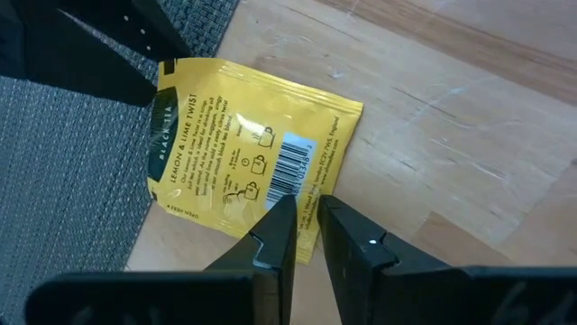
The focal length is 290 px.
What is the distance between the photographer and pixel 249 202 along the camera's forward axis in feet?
0.37

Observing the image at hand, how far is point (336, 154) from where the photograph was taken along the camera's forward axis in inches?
4.17

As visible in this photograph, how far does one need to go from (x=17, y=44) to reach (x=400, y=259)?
112mm

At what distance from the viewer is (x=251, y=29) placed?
12.3 cm

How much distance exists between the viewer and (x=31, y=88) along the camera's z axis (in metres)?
0.21

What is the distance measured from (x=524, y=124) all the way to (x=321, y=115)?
0.196 feet

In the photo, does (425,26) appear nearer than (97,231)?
Yes

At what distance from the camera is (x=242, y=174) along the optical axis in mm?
112

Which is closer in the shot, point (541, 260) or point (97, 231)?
point (541, 260)

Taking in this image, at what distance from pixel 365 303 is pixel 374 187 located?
4.5 centimetres

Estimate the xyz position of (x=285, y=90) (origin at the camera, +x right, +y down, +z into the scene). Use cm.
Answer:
(0.0, -2.6, 10.7)

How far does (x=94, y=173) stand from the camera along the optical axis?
0.585ft

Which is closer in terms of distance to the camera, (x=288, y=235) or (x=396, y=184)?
(x=288, y=235)

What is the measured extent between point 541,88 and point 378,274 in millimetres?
70

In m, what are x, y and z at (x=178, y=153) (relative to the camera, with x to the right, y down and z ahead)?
(-0.043, -0.003, 0.118)

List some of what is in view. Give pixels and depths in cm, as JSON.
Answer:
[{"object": "yellow tea sachet", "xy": [240, 143], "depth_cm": 11.1}]

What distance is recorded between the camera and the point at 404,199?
0.323ft

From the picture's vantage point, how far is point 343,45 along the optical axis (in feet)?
0.35
